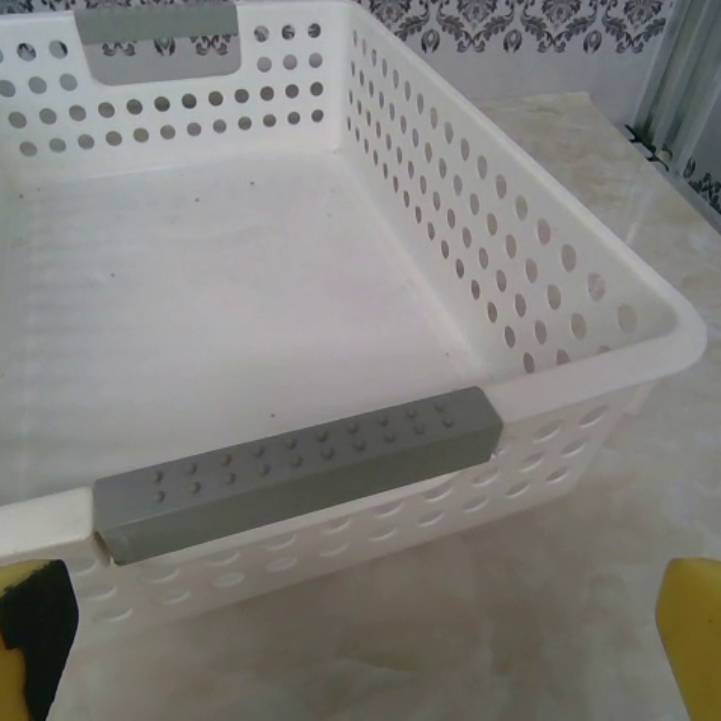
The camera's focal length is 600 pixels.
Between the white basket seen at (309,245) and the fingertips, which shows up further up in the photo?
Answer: the white basket seen at (309,245)
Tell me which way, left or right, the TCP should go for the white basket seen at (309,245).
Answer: left
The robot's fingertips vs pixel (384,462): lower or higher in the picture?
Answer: lower
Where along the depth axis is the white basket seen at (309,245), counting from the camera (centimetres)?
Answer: about 29.9 cm
